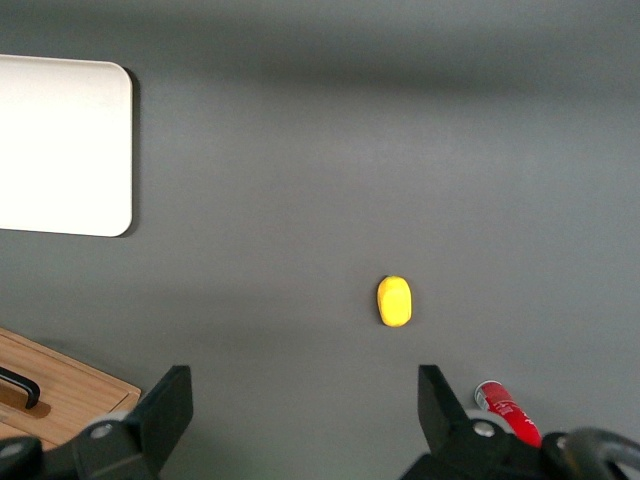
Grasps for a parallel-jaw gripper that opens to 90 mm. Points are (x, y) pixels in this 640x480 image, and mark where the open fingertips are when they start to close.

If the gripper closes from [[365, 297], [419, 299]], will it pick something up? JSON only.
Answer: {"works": true}

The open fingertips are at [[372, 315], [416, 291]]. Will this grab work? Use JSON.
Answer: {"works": true}

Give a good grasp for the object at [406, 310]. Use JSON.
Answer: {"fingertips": [[370, 298], [414, 298]]}

